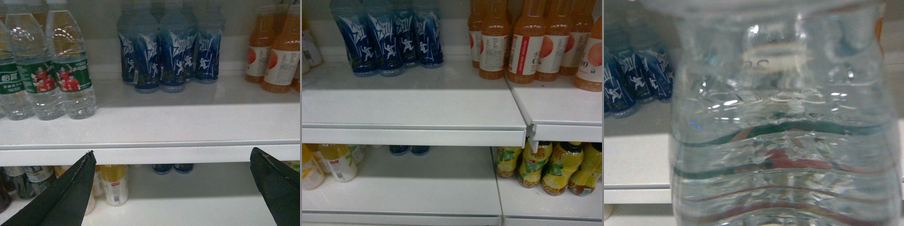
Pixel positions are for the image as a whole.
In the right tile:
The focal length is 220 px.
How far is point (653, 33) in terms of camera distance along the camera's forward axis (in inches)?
20.05

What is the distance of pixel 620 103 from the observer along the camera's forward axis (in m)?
0.53

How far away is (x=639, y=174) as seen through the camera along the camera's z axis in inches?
14.74

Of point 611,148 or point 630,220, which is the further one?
point 630,220

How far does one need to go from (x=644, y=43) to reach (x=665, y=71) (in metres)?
0.08

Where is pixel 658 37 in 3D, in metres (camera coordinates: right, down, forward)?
(-0.224, -0.177, 0.519)

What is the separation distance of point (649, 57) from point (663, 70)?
4.3 centimetres

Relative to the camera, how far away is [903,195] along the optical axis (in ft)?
0.97

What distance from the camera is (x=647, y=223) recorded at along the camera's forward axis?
625 mm

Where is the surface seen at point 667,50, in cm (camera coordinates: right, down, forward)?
(-22.4, -16.2, 57.4)

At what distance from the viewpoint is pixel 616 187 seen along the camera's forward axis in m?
0.36

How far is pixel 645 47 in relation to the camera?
0.50 metres

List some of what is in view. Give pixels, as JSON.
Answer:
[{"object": "clear ribbed water bottle", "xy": [785, 152]}]

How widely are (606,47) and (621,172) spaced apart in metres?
0.29

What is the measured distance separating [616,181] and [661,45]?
1.048ft

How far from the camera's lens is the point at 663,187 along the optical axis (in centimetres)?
34.8
